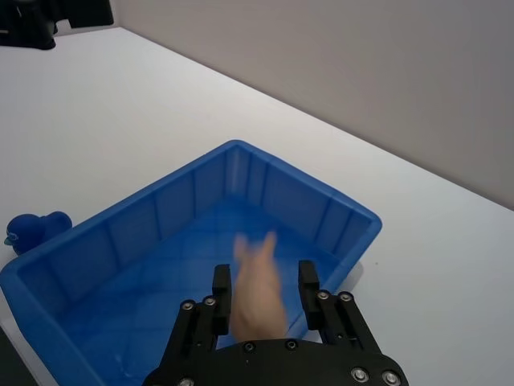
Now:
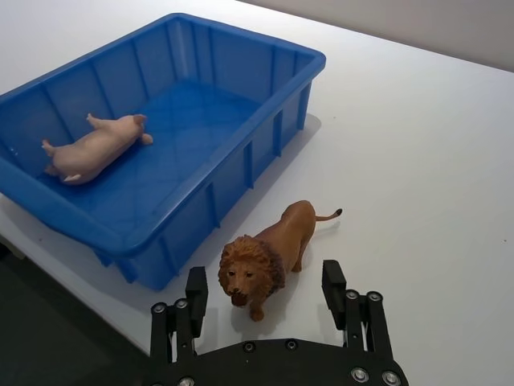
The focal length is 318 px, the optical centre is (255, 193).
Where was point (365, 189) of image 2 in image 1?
[409, 367]
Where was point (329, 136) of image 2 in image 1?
[372, 288]
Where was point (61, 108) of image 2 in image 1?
[117, 239]
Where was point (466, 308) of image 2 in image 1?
out of view
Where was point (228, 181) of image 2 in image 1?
hidden
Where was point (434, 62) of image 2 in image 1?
[475, 207]
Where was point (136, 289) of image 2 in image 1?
out of view
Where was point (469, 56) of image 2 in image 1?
[509, 204]
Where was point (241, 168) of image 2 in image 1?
hidden
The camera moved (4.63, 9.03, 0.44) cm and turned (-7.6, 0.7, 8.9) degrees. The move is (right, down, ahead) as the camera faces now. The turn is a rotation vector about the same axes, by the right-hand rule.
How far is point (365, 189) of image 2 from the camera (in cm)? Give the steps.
In image 1: (409, 367)
Lens distortion: small
Corrected for the turn = (409, 367) rotated by (7.6, -0.7, -8.9) degrees = (416, 292)
Shift in y = 292 - 189 = 103 px
Pixels from centre = 292 - 193 = 99 px
Depth = (focal length * move down - pixels from centre * move ahead) / shift = (318 * 9.03 - 99 * 0.44) / 103 = (2871.54 - 43.56) / 103 = 2827.98 / 103 = 27.5 cm
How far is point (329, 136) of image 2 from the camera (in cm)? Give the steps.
In image 1: (372, 288)
Lens distortion: small
Corrected for the turn = (372, 288) rotated by (7.6, -0.7, -8.9) degrees = (374, 225)
Shift in y = 225 - 136 = 89 px
Pixels from centre = 225 - 193 = 32 px
Depth = (focal length * move down - pixels from centre * move ahead) / shift = (318 * 9.03 - 32 * 0.44) / 89 = (2871.54 - 14.08) / 89 = 2857.46 / 89 = 32.1 cm
